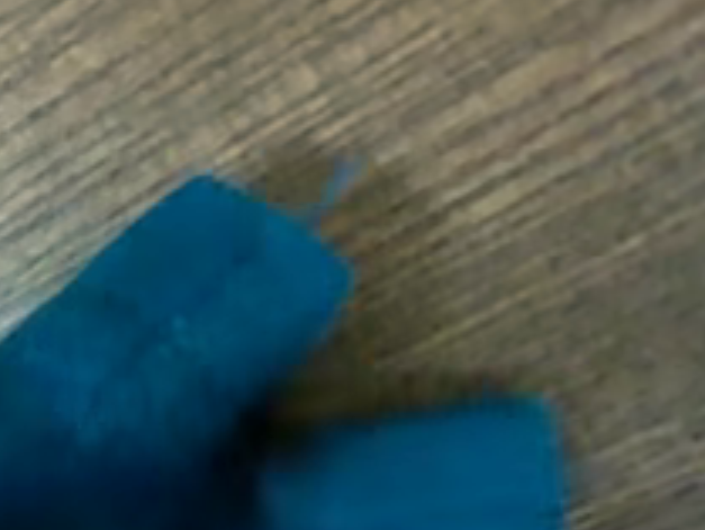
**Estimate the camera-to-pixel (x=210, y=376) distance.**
About 108 millimeters

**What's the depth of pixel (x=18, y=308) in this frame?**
About 121 millimeters

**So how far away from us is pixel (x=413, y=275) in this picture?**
About 113 millimeters

